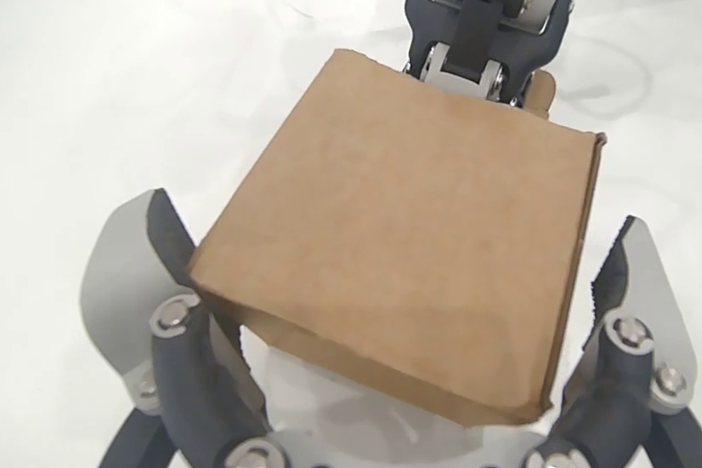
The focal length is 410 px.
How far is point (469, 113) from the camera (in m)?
0.115
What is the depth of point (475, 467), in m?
0.059
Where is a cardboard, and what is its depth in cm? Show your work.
Location: (399, 241)
Edges: (242, 182), (570, 293)
Apparent span = √((570 - 242)² + (293 - 182)²) = 346 px
Actual span ≈ 8.2 cm
Distance from the camera = focal length × actual span / apparent span = 410 × 8.2 / 346 = 9.7 cm
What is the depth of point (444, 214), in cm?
9.7
